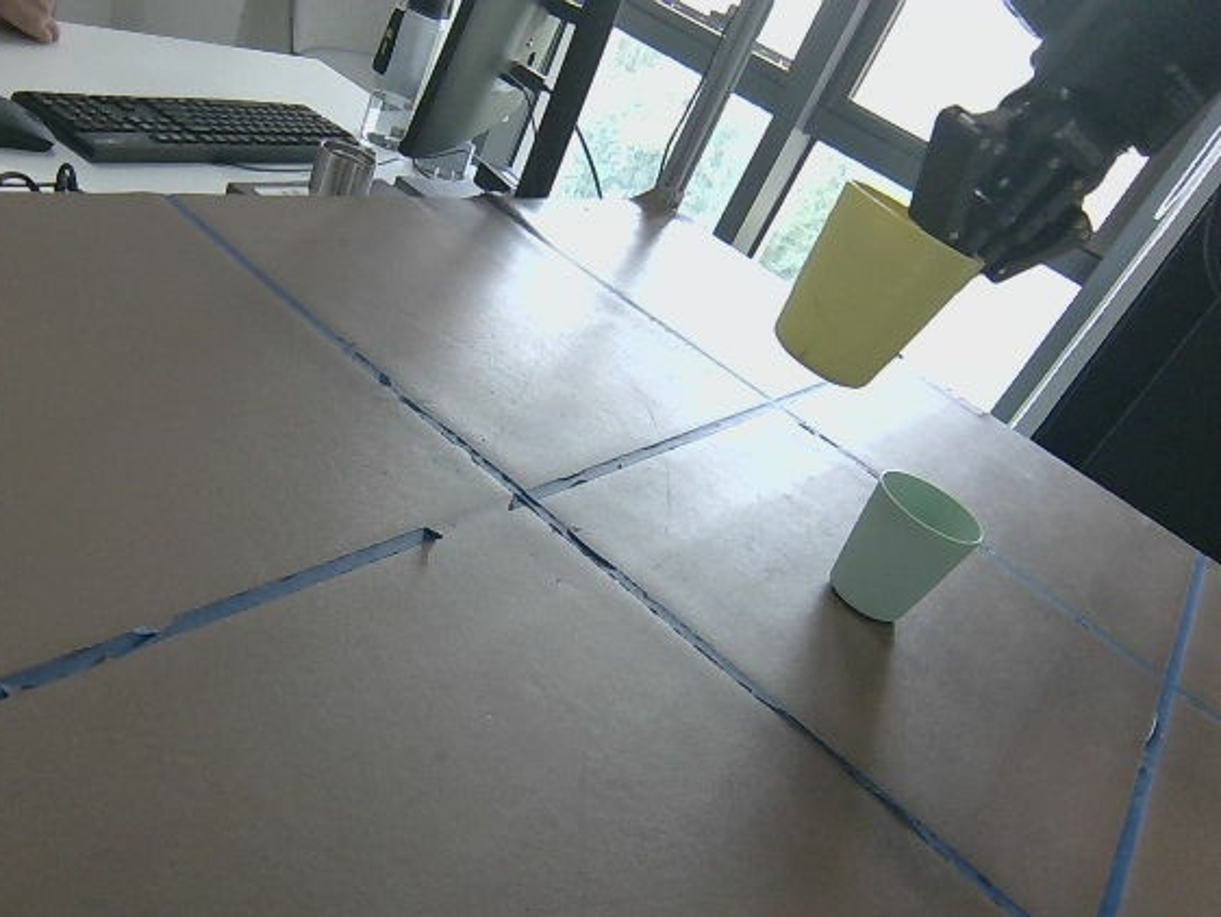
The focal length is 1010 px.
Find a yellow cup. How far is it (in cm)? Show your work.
Position in the image: (876, 277)
Edge pixels: (809, 368), (914, 225)
Span in the image = sqrt((914 - 809)^2 + (368 - 225)^2) = 177 px
Actual span ≈ 8.4 cm
Distance = focal length * actual span / span in the image = 1010 * 8.4 / 177 = 47.9 cm
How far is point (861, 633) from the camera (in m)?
0.670
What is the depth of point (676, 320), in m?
1.025
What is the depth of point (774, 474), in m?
0.820
